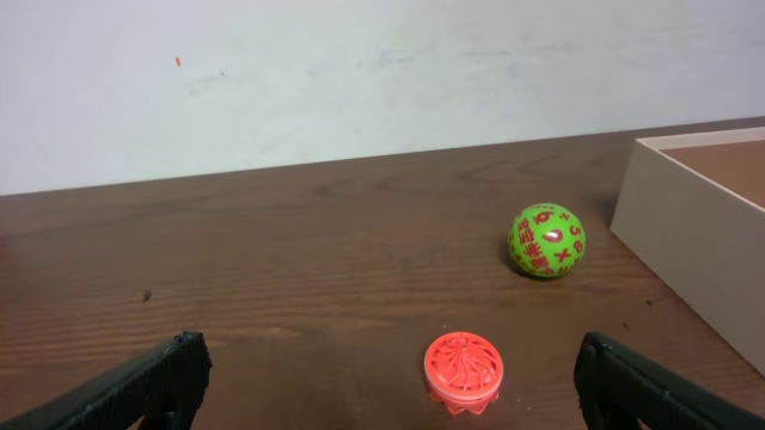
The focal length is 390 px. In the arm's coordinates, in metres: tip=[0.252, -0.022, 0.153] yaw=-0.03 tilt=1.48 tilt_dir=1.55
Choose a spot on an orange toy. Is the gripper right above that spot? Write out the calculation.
Orange toy: pixel (463, 360)
Where the gripper would land: below the image
Offset right in the image ≈ 0.045 m
Offset up in the image ≈ 0.108 m
Image right, in the arm's axes = (cos(yaw), sin(yaw)) = (cos(-0.03), sin(-0.03)) = (1.000, -0.030)
Image up, in the arm's axes = (-sin(yaw), cos(yaw)) = (0.030, 1.000)
Move = offset right * image right + offset up * image up = 0.045 * (1.000, -0.030) + 0.108 * (0.030, 1.000) = (0.048, 0.107) m
Target = tip + move = (0.252, -0.022) + (0.048, 0.107) = (0.300, 0.085) m
Length of the move = sqrt(0.048^2 + 0.107^2) = 0.117 m
Lined up (within 0.02 m)? 0.117 >= 0.02, so no
